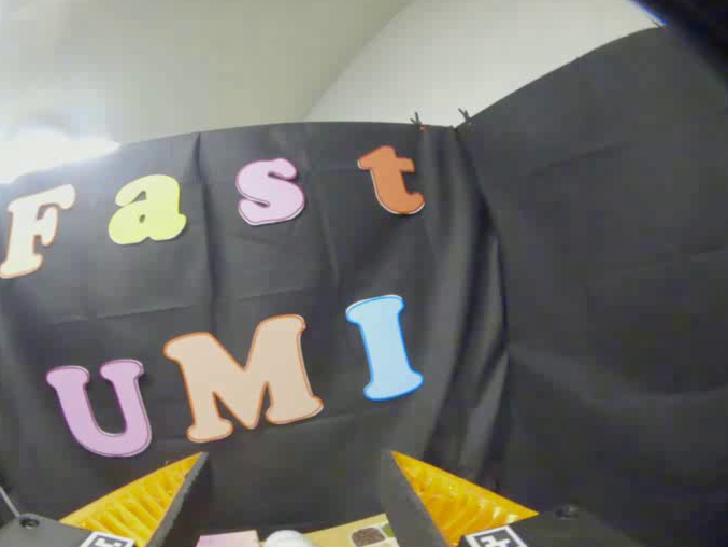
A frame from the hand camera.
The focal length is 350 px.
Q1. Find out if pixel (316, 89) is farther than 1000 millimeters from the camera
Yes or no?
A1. Yes

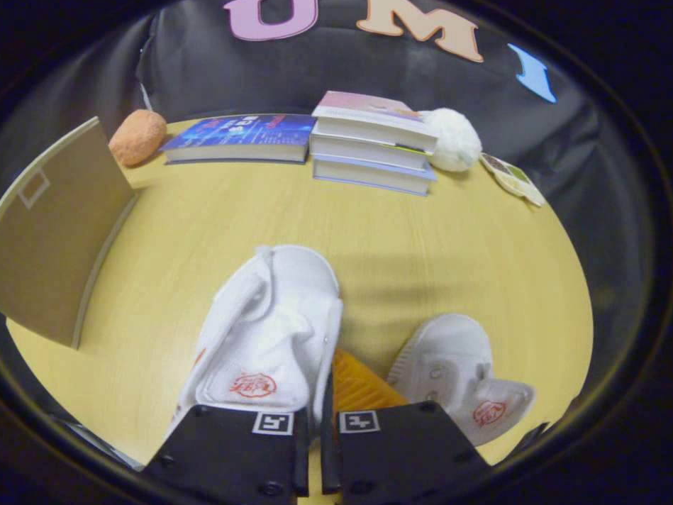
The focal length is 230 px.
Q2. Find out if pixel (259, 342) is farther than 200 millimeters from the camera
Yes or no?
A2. No

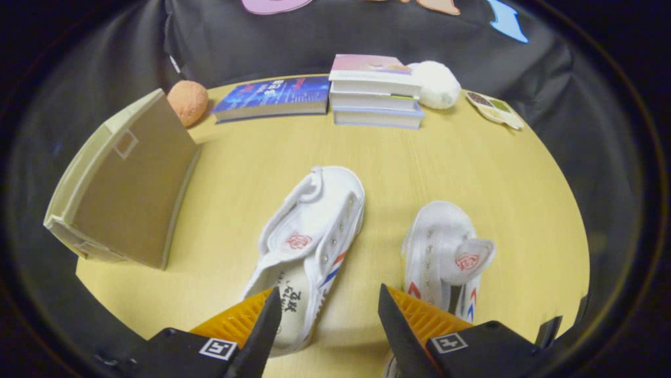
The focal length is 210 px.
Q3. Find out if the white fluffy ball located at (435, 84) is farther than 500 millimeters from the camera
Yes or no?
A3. No

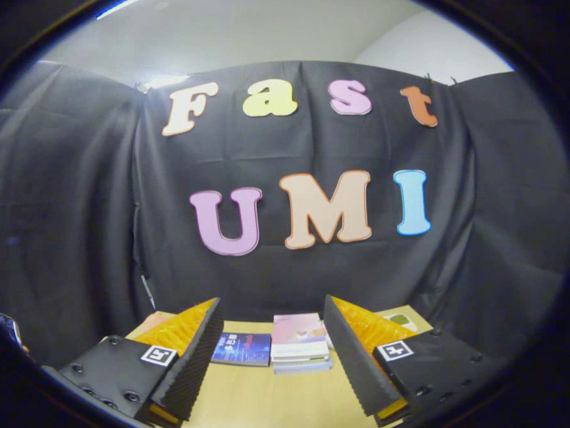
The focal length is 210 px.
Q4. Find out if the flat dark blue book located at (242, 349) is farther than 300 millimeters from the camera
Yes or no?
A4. Yes

